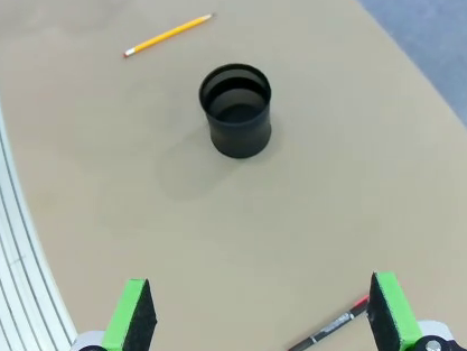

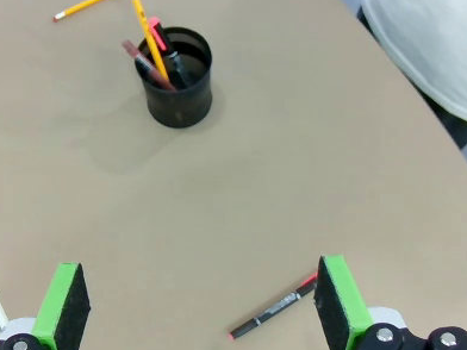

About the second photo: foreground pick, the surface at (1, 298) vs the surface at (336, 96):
the surface at (1, 298)
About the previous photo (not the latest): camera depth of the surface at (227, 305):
469 millimetres
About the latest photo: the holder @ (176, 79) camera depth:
475 millimetres
